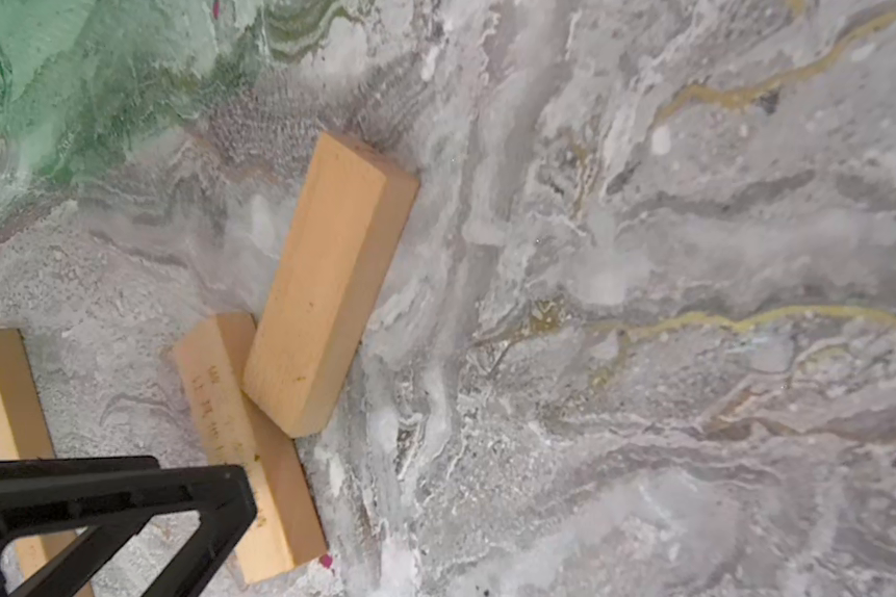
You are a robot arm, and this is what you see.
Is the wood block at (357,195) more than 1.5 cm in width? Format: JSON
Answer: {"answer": true}
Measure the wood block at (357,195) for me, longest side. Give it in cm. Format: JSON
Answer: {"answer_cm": 7.6}
